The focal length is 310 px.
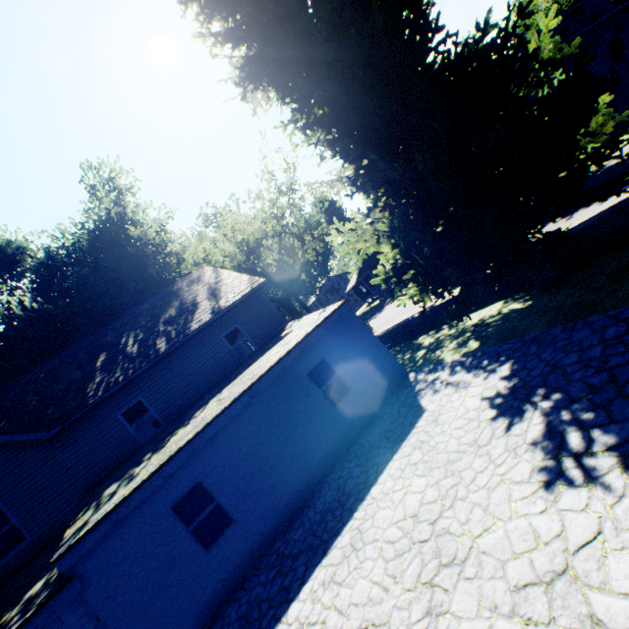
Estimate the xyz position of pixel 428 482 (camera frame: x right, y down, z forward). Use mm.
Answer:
(2066, 3024, 5676)

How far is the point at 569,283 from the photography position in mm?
7945

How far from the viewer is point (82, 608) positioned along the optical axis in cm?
1023

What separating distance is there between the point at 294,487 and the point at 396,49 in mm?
11605

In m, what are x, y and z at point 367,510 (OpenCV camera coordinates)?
(1.06, 3.95, 6.34)

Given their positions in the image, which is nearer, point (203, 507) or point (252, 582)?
point (252, 582)

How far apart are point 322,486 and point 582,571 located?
6586 mm

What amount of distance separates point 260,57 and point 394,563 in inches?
479

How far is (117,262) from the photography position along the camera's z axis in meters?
23.3

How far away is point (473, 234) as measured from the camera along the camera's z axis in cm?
782

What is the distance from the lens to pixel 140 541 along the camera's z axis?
745 centimetres

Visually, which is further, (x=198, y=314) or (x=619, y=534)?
(x=198, y=314)

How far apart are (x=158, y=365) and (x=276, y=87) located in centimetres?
1113

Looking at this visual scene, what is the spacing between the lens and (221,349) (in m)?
14.5

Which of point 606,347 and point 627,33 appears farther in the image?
point 627,33

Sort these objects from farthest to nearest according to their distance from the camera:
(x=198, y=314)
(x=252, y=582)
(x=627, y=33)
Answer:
(x=627, y=33) > (x=198, y=314) > (x=252, y=582)

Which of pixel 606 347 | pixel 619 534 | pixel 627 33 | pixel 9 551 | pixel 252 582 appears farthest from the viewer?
pixel 627 33

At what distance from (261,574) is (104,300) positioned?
18.4m

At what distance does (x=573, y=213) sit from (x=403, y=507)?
13271mm

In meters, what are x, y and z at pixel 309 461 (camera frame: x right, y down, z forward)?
(-0.16, 4.37, 9.35)

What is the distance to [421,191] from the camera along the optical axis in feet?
25.7

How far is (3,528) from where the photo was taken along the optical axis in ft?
33.5

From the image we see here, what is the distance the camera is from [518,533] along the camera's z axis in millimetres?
3768
